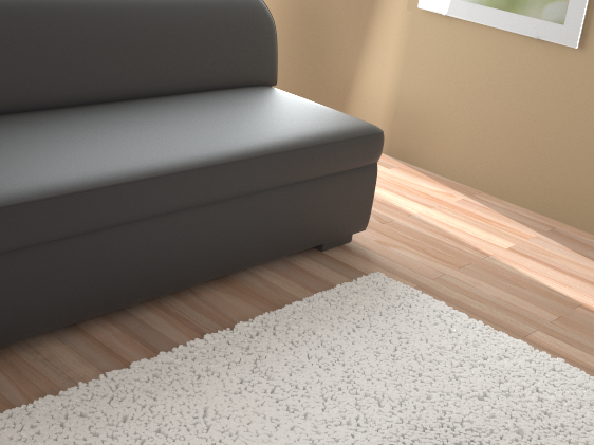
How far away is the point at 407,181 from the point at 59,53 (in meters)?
1.88

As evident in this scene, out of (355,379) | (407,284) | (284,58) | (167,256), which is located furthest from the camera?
(284,58)

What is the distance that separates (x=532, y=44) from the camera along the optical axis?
3.95m

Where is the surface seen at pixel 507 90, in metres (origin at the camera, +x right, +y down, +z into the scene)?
(0.93, -0.58, 4.07)

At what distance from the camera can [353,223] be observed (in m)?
3.39

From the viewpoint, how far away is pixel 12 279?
7.65 ft

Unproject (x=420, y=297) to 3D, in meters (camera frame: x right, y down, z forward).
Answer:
(0.40, 0.24, 3.06)

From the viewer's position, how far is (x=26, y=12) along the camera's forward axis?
9.35 ft

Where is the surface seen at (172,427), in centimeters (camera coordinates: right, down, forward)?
(-29, 47, 222)

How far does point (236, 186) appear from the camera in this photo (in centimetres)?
279

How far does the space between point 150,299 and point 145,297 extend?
135mm

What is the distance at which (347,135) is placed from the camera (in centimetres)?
315

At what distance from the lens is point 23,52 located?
282 cm

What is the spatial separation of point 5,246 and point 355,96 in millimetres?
2689

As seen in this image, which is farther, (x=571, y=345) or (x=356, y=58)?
(x=356, y=58)

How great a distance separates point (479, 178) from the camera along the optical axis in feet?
14.0

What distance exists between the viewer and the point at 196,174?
2647 mm

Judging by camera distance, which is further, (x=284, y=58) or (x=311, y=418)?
(x=284, y=58)

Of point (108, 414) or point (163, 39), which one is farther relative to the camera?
point (163, 39)

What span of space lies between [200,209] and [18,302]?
62 cm

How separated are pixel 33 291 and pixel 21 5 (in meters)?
0.98

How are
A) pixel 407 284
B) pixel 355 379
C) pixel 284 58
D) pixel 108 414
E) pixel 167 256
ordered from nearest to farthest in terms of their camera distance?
pixel 108 414 < pixel 355 379 < pixel 167 256 < pixel 407 284 < pixel 284 58

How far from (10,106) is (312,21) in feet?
7.51
